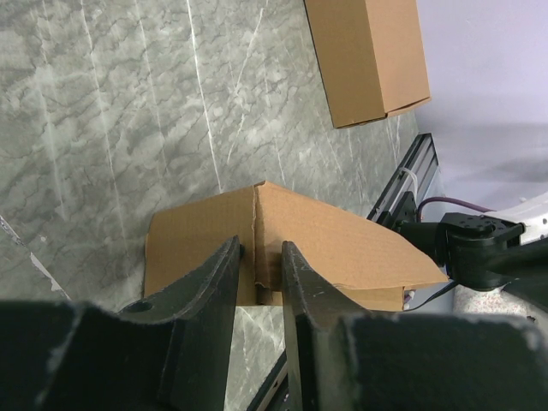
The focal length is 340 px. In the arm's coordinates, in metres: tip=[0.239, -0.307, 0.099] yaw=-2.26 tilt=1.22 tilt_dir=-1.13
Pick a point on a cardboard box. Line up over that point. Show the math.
Cardboard box: at (368, 40)
Where the gripper would land: (259, 247)
Error right in the picture ≈ 0.177 m
Error up in the picture ≈ 0.205 m
Picture right, in the arm's axes = (cos(yaw), sin(yaw)) = (cos(-2.26), sin(-2.26)) = (-0.636, -0.772)
Picture up, in the arm's axes = (-sin(yaw), cos(yaw)) = (0.772, -0.636)
Move = error right * picture right + error up * picture up = 0.177 * (-0.636, -0.772) + 0.205 * (0.772, -0.636) = (0.046, -0.267) m
New position = tip + move = (0.239, -0.307) + (0.046, -0.267) = (0.285, -0.574) m
Length of the move = sqrt(0.046^2 + (-0.267)^2) = 0.271 m
Lined up to begin with (within 0.02 m)? 0.271 >= 0.02, so no
